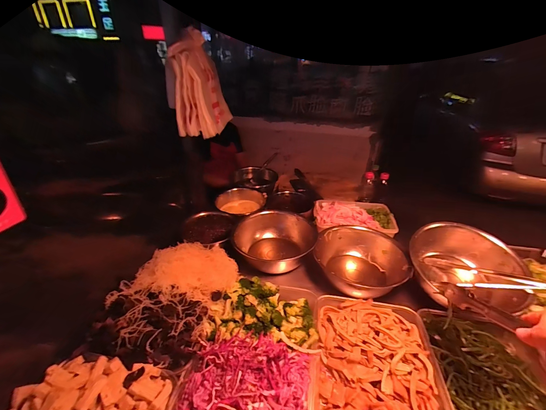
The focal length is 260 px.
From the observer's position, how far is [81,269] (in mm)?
936

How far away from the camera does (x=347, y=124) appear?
2077mm

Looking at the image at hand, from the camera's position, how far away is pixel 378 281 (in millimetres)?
812

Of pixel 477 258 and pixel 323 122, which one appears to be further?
pixel 323 122

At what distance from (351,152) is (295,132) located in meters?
0.492

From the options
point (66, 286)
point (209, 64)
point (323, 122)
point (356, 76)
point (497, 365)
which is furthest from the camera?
point (323, 122)

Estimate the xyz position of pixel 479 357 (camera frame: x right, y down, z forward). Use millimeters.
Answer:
(437, 322, 546)

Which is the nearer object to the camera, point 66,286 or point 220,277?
point 220,277

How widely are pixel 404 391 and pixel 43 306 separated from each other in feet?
3.401

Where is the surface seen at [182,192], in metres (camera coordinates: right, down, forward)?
(-0.342, -0.046, 0.974)

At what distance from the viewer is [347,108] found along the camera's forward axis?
203.1 cm

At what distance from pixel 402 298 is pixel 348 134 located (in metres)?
1.575

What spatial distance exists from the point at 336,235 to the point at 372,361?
1.391 feet

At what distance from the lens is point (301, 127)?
215.2 centimetres

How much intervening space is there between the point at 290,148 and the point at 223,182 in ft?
2.148

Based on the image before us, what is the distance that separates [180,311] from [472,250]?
33.23 inches

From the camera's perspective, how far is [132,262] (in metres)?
1.124

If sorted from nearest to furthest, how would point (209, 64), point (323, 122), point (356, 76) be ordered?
point (209, 64) → point (356, 76) → point (323, 122)

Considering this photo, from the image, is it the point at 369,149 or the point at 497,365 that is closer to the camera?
the point at 497,365

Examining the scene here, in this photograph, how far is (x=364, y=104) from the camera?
77.20 inches

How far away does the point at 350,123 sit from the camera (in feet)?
6.797

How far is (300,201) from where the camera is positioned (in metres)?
1.091

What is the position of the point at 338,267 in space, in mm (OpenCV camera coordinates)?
(219, 210, 862)
